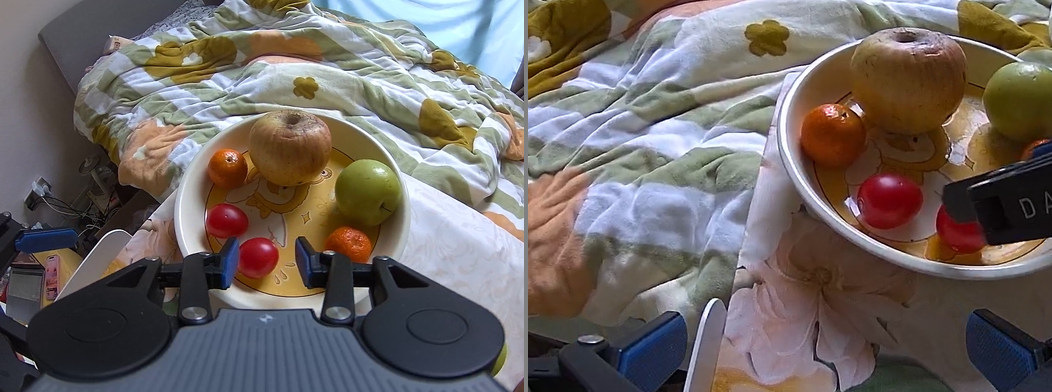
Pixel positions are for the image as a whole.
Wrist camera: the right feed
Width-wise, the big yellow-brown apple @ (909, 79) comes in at 7 centimeters.
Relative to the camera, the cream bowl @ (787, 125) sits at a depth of 25 centimeters.
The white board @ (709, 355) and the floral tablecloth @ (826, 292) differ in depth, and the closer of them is the white board.
